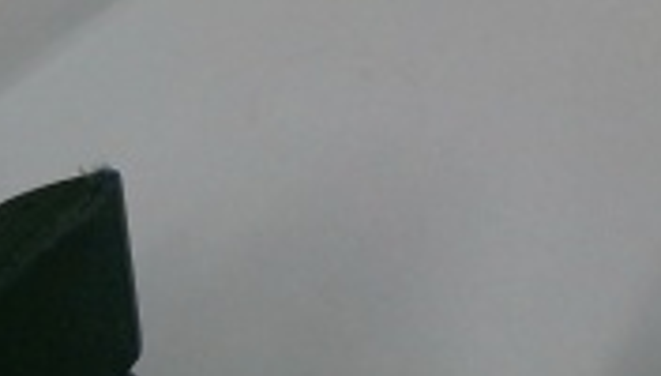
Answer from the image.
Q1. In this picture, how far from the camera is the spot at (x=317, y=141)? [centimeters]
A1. 18.4 centimeters

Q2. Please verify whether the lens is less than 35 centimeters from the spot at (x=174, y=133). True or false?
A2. True

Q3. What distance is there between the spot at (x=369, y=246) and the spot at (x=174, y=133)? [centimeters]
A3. 5.1 centimeters

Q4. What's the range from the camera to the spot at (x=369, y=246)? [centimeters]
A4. 16.6 centimeters

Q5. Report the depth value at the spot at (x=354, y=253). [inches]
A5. 6.5 inches

